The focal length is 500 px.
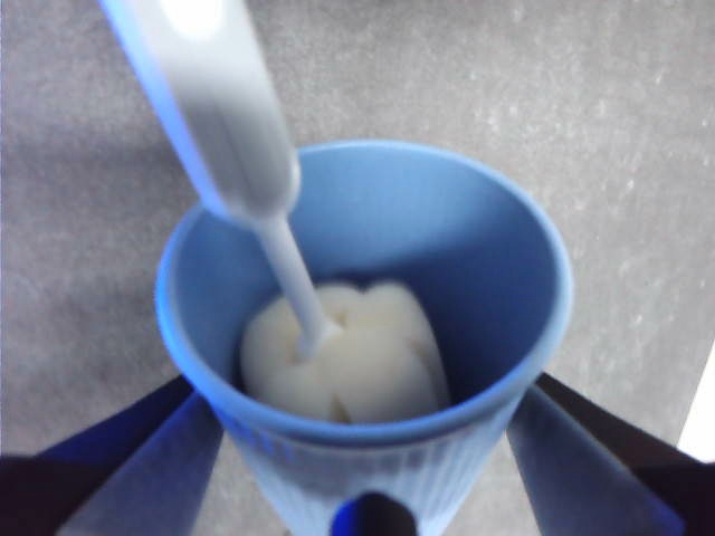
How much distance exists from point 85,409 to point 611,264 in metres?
0.369

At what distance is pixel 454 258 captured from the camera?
123 millimetres

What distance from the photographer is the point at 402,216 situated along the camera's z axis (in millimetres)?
124

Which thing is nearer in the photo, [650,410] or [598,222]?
[598,222]

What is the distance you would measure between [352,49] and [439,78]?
0.050 meters

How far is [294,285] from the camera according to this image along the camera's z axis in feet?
0.350

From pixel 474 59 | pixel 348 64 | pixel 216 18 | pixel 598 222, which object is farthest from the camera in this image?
pixel 598 222

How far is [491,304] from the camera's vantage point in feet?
0.378

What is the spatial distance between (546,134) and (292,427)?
0.267 metres

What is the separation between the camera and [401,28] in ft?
0.665

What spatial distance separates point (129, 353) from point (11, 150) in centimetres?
7.4

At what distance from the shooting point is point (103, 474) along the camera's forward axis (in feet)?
0.247

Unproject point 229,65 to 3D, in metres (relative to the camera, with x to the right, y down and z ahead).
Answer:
(-0.021, -0.031, 0.077)

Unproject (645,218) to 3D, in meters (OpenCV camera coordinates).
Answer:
(0.225, -0.039, 0.408)

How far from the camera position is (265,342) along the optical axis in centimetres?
11.7

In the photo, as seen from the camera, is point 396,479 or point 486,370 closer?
point 396,479

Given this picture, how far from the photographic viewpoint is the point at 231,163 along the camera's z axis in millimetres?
84

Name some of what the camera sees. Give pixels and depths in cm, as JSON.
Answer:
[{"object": "cup", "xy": [492, 268], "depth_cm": 11.3}]
